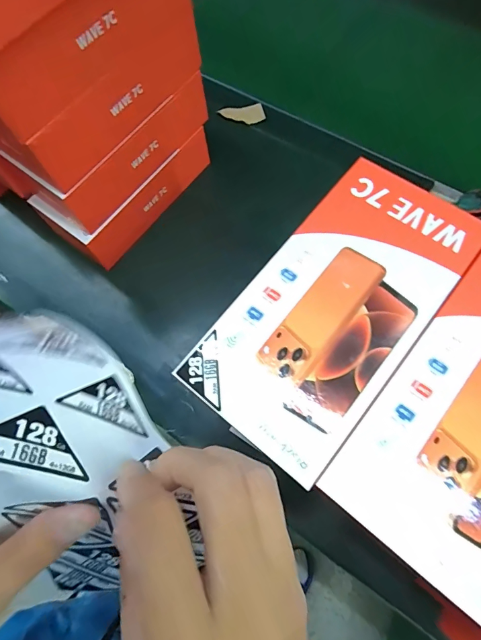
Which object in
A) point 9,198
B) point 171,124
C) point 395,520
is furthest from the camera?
point 9,198

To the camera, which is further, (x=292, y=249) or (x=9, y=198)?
(x=9, y=198)

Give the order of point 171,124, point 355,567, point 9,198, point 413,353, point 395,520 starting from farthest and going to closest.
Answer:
point 9,198 > point 171,124 > point 355,567 > point 413,353 > point 395,520

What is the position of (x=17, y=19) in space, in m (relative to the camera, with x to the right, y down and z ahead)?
(-0.123, -0.166, 0.209)

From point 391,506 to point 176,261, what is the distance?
13.80 inches

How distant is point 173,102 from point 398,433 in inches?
13.45

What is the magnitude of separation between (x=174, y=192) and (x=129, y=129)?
0.107 m

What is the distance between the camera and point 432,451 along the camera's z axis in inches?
7.07

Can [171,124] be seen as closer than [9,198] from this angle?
Yes

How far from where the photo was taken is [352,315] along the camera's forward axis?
20.5 cm

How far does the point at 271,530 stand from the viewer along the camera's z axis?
124 millimetres

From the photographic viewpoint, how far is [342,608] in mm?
881

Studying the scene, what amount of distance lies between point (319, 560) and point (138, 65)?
3.525ft

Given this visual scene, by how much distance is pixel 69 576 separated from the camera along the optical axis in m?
0.169

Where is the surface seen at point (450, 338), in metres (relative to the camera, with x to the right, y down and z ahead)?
(0.110, 0.010, 0.198)

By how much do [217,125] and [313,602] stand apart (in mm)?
1043

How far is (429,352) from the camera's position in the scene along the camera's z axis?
196 mm

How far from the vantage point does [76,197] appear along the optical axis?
0.329 metres

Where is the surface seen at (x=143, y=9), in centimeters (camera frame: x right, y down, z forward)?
(-7.0, -22.4, 27.2)

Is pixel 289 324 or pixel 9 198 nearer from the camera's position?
pixel 289 324

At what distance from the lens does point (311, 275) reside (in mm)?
216

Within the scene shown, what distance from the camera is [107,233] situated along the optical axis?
1.236ft

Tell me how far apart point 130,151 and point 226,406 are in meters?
0.267
